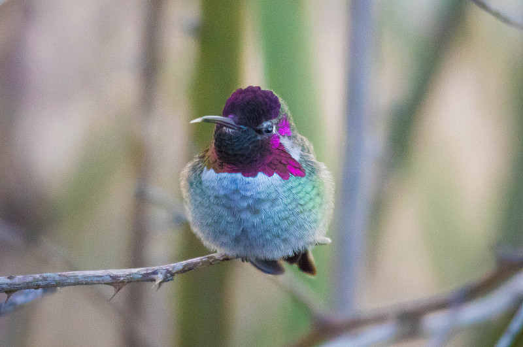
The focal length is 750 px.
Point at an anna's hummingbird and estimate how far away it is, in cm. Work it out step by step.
Location: (258, 185)
Opposite edges: (235, 91), (280, 273)
Size in pixels = √((280 − 235)² + (273 − 91)²) = 187 px
True size ≈ 5.8 cm
Distance from the camera = focal length × true size ÷ size in pixels = 750 × 5.8 ÷ 187 = 23.3 cm
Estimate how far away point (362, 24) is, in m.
0.296
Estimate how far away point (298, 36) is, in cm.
28.1
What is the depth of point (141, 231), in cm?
30.5
